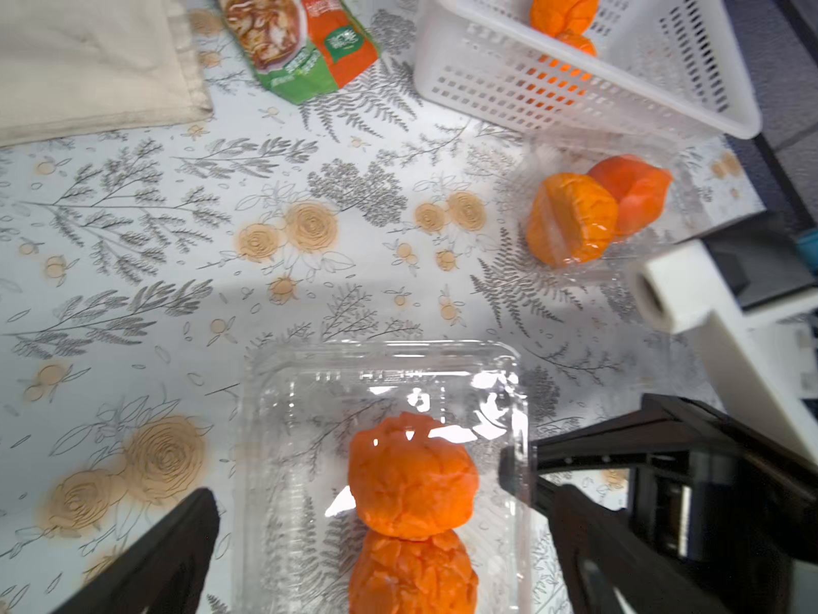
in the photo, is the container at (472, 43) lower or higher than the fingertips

higher

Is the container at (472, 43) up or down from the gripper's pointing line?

up

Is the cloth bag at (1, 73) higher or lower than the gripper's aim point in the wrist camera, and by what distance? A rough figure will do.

111 mm up

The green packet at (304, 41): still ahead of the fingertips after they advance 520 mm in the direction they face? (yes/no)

no

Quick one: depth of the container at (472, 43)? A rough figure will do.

approx. 275 mm

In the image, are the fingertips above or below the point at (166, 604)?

above

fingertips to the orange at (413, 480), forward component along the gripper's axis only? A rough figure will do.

approx. 49 mm

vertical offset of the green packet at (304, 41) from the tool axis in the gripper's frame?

146 mm up

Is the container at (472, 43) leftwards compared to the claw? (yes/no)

no

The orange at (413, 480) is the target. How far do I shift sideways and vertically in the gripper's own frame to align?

16 mm right / 56 mm down

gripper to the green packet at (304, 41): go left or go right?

left

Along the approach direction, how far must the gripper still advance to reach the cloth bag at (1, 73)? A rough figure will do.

approx. 180 mm

